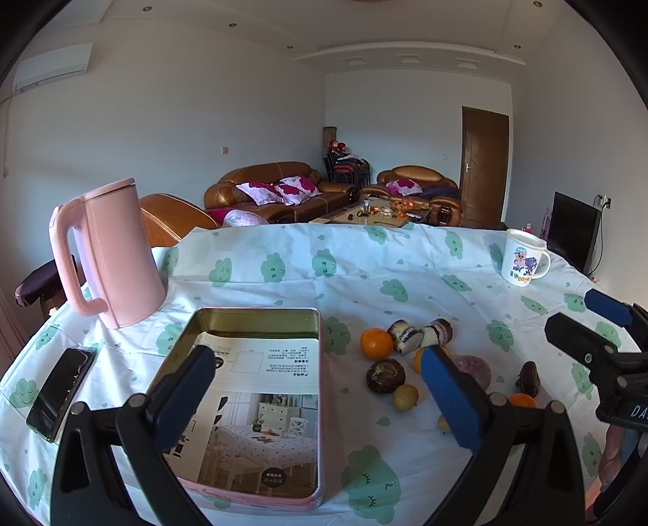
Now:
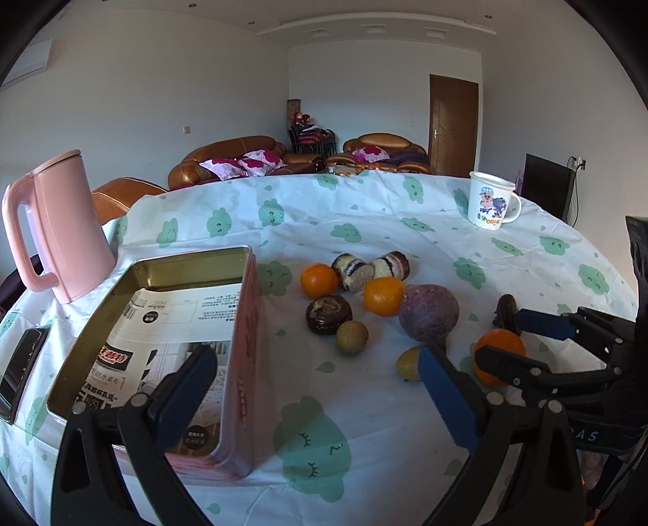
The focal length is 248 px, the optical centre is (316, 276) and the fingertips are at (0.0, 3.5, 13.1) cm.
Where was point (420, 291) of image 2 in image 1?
[463, 363]
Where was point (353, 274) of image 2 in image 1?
[407, 341]
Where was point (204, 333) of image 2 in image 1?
[274, 385]
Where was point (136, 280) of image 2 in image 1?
[199, 323]
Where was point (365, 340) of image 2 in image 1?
[415, 400]
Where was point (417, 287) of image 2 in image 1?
[460, 359]
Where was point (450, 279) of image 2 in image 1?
[484, 343]
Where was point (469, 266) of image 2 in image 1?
[500, 329]
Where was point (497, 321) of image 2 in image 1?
[519, 383]
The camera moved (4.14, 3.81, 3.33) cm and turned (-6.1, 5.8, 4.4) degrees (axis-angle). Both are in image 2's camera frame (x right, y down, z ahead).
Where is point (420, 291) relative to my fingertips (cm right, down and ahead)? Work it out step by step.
Same point in image 1: (463, 363)
Lens distortion: too large to triangulate
Depth by eye ~ 17.4 cm
Right of the camera ~ 7.8 cm
Down from the camera ~ 1.1 cm
Offset = (right, down, depth) - fingertips = (7.8, 1.1, 17.4) - (0.0, 3.5, 13.1) = (7.8, -2.4, 4.3) cm
Between the fingers? no
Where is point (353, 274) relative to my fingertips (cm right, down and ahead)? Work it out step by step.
Same point in image 1: (407, 341)
Lens distortion: too large to triangulate
Depth by eye ~ 22.9 cm
Right of the camera = (x - centre x) * depth / focal length = (353 - 316) * 22.9 / 248 = 3.4 cm
Down from the camera = (y - centre y) * depth / focal length = (274 - 276) * 22.9 / 248 = -0.2 cm
Offset = (right, down, depth) - fingertips = (3.4, -0.2, 22.9) - (0.0, 3.5, 13.1) = (3.4, -3.7, 9.8) cm
Between the fingers? no
